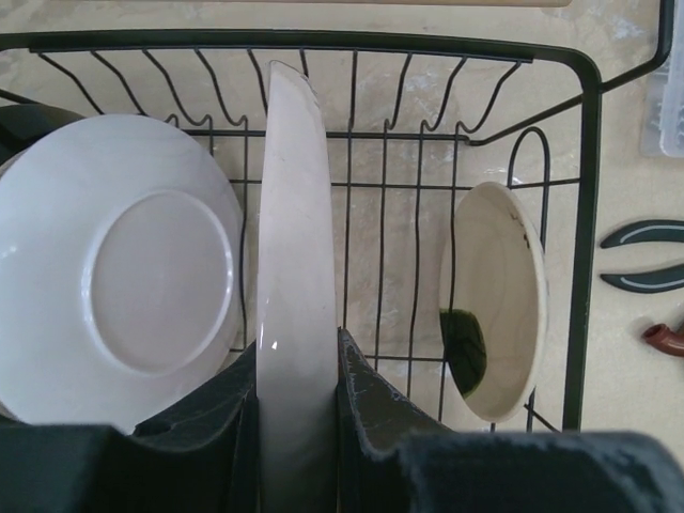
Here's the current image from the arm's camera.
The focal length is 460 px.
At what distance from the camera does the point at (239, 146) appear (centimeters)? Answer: 36
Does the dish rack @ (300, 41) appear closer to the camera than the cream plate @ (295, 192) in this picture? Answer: no
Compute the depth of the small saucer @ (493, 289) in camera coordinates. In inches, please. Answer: 12
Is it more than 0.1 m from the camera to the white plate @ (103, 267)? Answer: yes
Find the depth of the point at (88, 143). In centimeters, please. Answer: 23
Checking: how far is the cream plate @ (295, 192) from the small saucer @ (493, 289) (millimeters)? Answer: 237
